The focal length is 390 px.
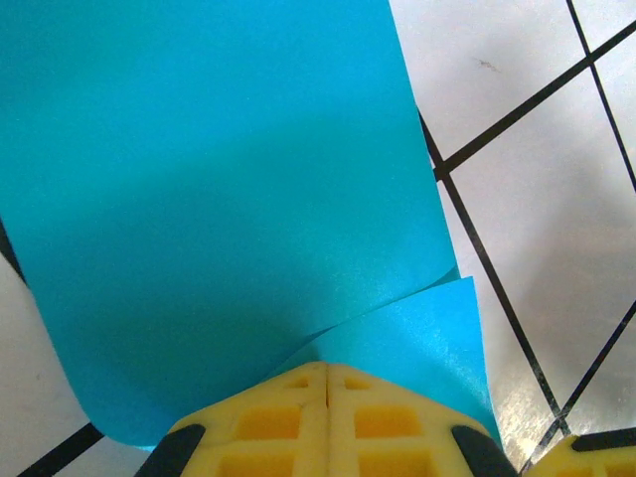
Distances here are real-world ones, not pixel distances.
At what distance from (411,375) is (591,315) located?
0.093 m

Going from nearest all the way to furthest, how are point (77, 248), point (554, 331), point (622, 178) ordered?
1. point (77, 248)
2. point (554, 331)
3. point (622, 178)

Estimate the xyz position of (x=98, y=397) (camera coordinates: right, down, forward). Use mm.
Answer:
(-41, 30, 74)

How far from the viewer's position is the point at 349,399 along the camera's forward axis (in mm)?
72

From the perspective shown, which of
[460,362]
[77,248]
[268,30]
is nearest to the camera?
[77,248]

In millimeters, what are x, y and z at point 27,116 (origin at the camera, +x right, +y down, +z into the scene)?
(-53, -23, 71)

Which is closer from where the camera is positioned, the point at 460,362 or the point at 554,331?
the point at 460,362

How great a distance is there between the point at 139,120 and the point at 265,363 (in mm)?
59

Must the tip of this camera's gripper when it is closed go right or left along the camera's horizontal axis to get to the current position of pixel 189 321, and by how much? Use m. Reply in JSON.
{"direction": "left", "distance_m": 0.028}

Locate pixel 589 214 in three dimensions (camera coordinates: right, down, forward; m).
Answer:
(0.109, -0.011, 0.155)

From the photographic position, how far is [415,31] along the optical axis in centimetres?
11.6

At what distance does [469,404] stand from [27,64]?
136 millimetres

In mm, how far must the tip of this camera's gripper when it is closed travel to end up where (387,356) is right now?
21

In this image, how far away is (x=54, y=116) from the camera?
0.073 meters

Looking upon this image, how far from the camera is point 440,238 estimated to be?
116 millimetres

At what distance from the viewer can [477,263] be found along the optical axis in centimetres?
12.4

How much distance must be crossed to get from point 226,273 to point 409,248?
5.2 centimetres

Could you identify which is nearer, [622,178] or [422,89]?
[422,89]

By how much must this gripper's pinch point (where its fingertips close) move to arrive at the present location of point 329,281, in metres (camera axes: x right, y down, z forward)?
(0.002, -0.024, 0.005)

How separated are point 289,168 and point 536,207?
0.096 meters

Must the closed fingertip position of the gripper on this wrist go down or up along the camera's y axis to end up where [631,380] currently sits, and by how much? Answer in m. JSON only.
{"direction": "down", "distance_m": 0.024}

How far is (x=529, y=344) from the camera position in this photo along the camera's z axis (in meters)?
0.134

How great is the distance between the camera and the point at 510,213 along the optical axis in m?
0.132

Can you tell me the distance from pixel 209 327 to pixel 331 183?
4.5cm

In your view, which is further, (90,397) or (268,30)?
(268,30)

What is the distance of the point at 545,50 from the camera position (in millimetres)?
146

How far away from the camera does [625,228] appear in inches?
6.57
